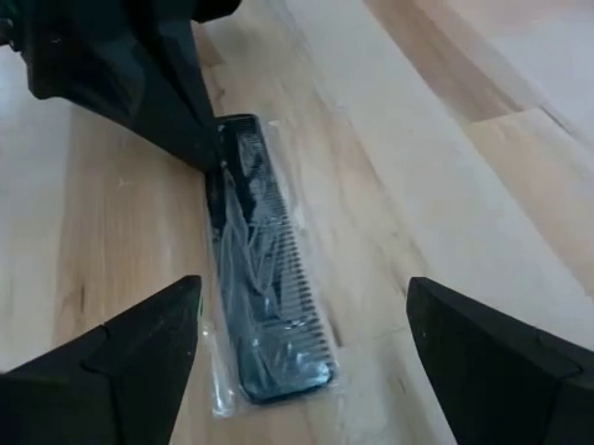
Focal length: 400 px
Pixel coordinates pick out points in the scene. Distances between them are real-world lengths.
Give me the direct distance from point [375, 340] to point [582, 320].
I'd say 0.064 m.

Between point [464, 80] and point [582, 320], what's closest to the camera?
Point [582, 320] is nearer the lens.

How far is point [149, 132] from where the picture was taken?
Roughly 0.158 m from the viewpoint.

depth check: point [355, 53] beyond point [168, 347]? Reply YES or NO.
YES

I'd like the distance from the camera to point [375, 340].
Approximately 0.129 m.

How far from the camera would you say point [258, 100] is?
0.199 m from the camera.

Distance between point [355, 53] and point [464, 80] please
Around 0.057 m, point to point.

distance from point [258, 100] to point [149, 132]?
They're about 0.062 m apart.

